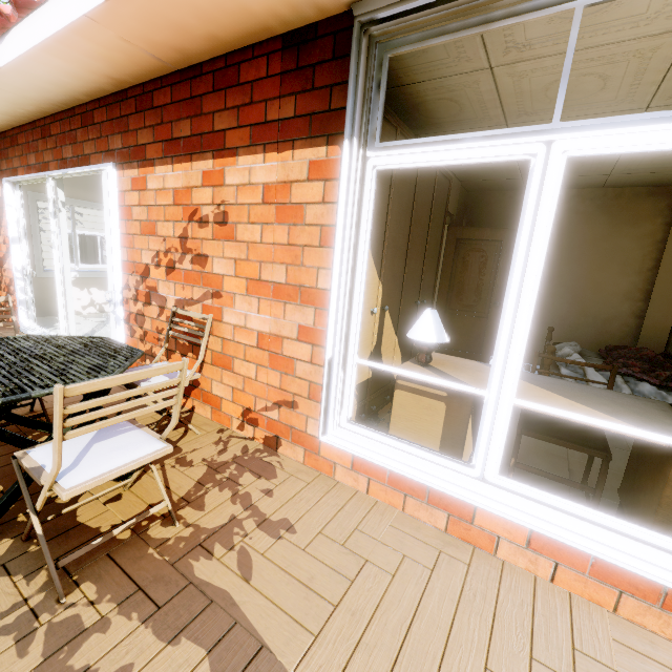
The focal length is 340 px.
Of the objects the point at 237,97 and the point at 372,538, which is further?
the point at 237,97

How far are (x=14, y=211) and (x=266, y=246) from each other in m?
4.85

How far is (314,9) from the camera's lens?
5.82ft

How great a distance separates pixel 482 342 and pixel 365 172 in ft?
13.8

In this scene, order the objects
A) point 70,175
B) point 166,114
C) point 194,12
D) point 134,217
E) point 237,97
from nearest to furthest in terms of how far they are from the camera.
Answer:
point 194,12 < point 237,97 < point 166,114 < point 134,217 < point 70,175

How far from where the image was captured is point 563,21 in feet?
6.02

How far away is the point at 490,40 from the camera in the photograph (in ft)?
6.67

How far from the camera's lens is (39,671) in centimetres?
113

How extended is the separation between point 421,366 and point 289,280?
104cm

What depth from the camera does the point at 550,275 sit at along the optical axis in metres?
5.41

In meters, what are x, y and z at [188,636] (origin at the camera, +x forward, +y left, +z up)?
(1.27, 0.56, -1.13)

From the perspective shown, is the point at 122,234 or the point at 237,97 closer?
the point at 237,97

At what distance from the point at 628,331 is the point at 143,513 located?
20.8ft

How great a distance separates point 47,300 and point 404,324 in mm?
6471

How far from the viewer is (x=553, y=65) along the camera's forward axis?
7.28ft

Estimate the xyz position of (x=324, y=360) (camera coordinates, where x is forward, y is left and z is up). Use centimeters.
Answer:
(216, 7, -16)

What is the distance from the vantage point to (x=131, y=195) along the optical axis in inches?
121

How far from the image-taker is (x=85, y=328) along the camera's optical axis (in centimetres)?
550

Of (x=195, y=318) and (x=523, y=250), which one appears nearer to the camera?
(x=523, y=250)

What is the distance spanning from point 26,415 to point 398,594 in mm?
3066

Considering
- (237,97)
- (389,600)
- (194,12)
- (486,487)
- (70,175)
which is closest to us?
(389,600)

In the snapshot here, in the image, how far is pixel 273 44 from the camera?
2.04 m

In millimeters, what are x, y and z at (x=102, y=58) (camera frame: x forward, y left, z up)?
(2430, 1689, 2008)
